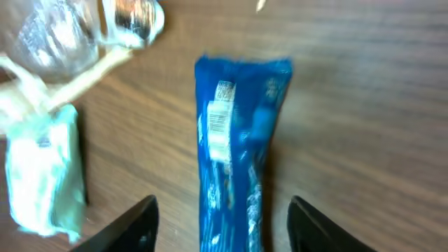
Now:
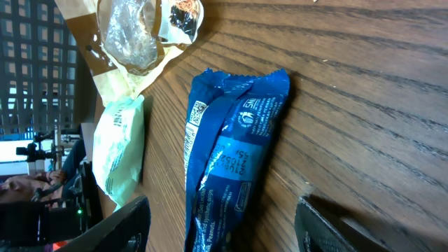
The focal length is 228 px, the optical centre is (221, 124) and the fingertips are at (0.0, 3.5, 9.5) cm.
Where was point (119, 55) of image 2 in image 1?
[33, 63]
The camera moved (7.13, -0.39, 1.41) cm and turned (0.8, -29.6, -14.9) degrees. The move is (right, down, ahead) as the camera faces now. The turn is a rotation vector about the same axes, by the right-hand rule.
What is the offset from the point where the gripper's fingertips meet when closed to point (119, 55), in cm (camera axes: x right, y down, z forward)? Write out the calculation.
In image 1: (33, 63)
Lens distortion: small
Corrected for the turn = (33, 63) rotated by (-0.8, 29.6, 14.9) degrees = (196, 55)
Disparity in x = 196 - 119 = 77 px
Pixels from centre = 196 - 221 = -25 px
Depth = (focal length * move right - pixels from centre * move ahead) / disparity = (228 * 7.13 - (-25) * 1.41) / 77 = (1625.64 - (-35.25)) / 77 = 1660.89 / 77 = 21.6 cm
Right of the camera: about -9.8 cm
Down from the camera: about -6.7 cm
From the fingertips = (right, down, depth) - fingertips = (-9.8, -6.7, 21.6) - (0.0, 3.5, 9.5) = (-9.8, -10.2, 12.1) cm
Would the fingertips close on that exact spot? no
